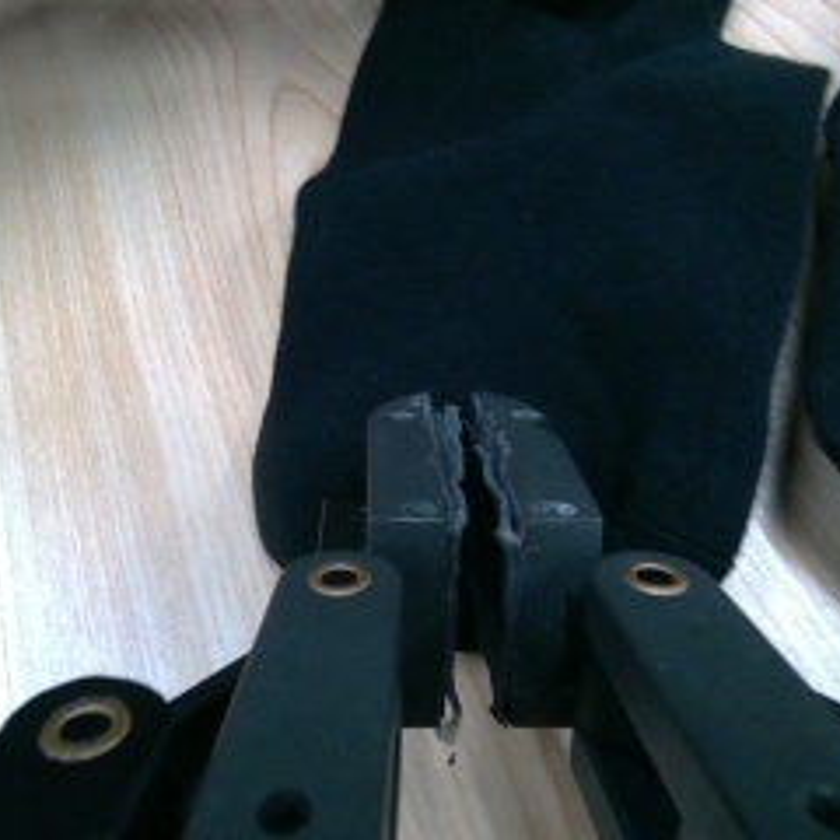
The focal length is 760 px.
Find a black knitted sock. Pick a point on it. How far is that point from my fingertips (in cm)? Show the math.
Where the fingertips would meet: at (450, 463), depth ≈ 11.2 cm
Black knitted sock: at (554, 204), depth ≈ 11.7 cm
Ahead = object depth − fingertip depth = 11.7 − 11.2 = 0.5 cm
Right of the fingertips ≈ 1.6 cm
Down from the fingertips ≈ -3.9 cm
Straight-line distance = √(ahead² + right² + down²) = √(0.5² + 1.6² + (-3.9)²) = 4.2 cm
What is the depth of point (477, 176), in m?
0.13
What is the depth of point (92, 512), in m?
0.13
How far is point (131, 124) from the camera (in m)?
0.17
